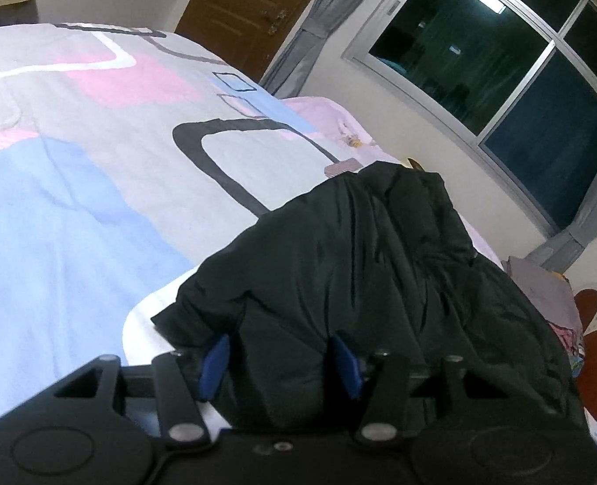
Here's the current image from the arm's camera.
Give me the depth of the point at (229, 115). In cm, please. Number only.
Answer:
34.4
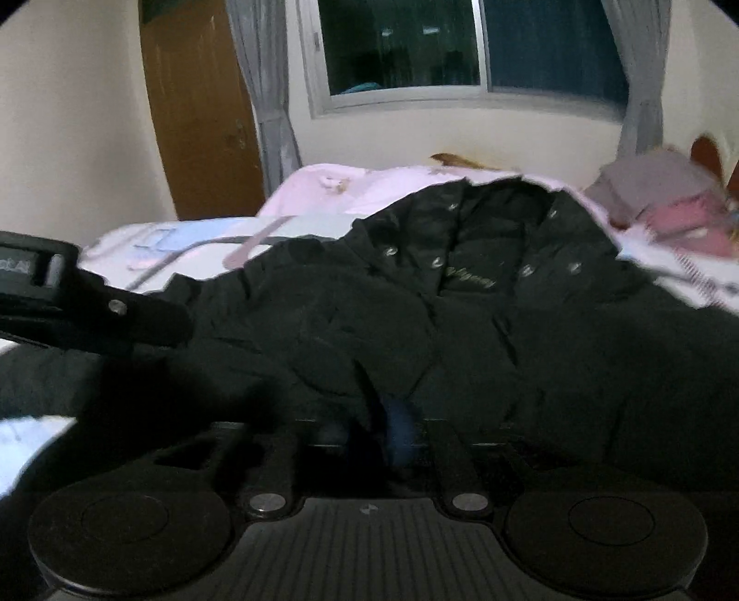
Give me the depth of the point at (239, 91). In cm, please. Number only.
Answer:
138.3
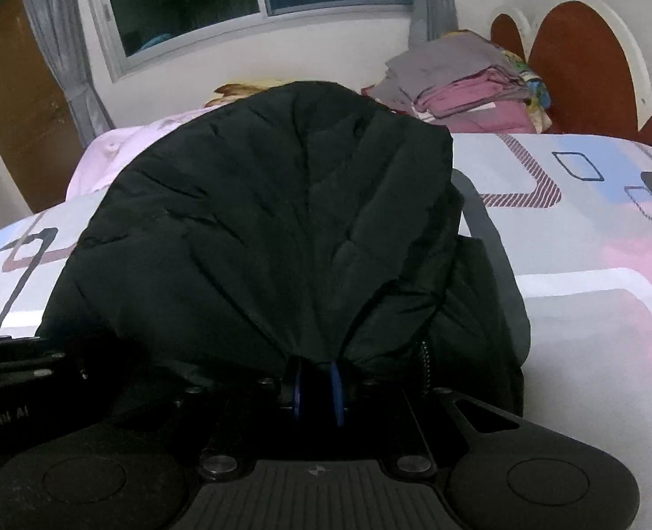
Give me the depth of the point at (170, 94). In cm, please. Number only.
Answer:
141.4
